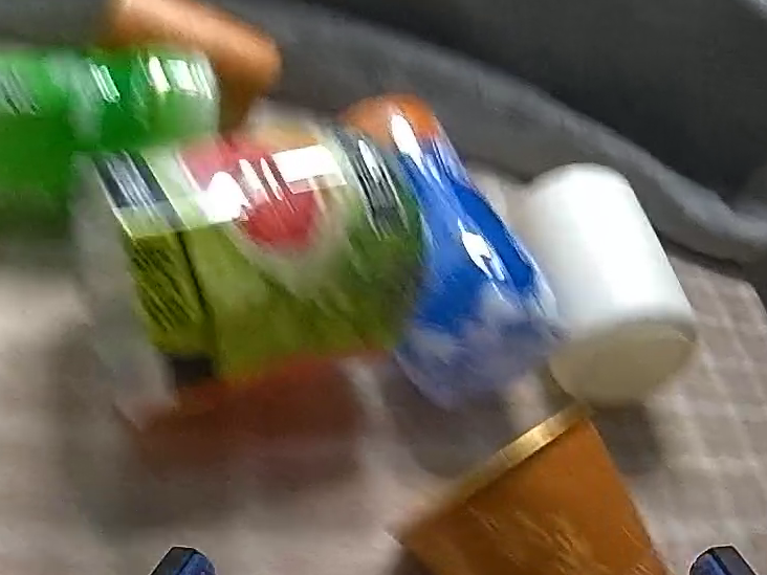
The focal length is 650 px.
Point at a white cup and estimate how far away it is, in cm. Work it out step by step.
Position in the image: (579, 220)
Edges: (575, 166), (638, 401)
Apparent size = sqrt((638 - 575)^2 + (401 - 166)^2) = 243 px
Actual size ≈ 11.4 cm
Distance from the camera = focal length * actual size / apparent size = 650 * 11.4 / 243 = 30.5 cm
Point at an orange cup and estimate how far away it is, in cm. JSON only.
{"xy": [539, 547], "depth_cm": 16.5}
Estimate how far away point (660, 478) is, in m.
0.293
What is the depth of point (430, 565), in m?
0.188
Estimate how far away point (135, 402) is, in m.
0.160
